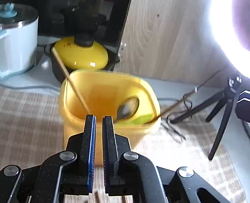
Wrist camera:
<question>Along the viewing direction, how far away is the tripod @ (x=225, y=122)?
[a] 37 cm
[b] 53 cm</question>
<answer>a</answer>
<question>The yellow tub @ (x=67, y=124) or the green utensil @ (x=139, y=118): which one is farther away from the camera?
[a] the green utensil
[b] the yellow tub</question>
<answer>a</answer>
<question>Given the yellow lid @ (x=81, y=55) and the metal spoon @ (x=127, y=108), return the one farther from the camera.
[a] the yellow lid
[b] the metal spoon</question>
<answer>a</answer>
